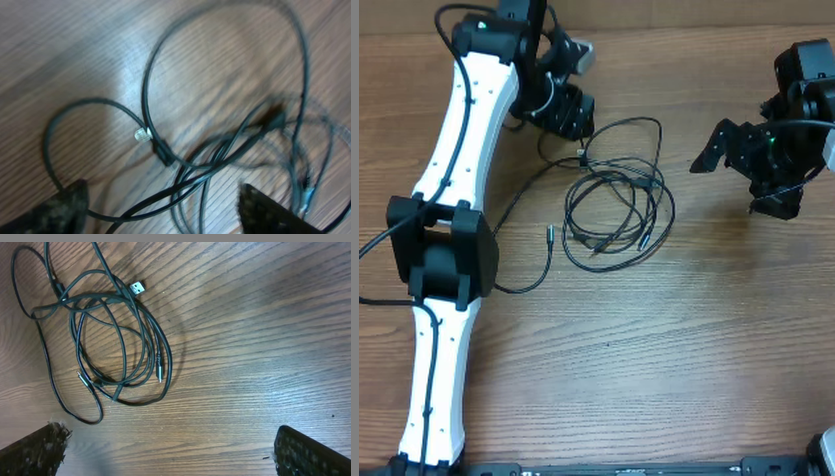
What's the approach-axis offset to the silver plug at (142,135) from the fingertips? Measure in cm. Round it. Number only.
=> 8
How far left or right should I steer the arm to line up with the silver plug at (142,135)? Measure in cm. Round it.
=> 2 to the left
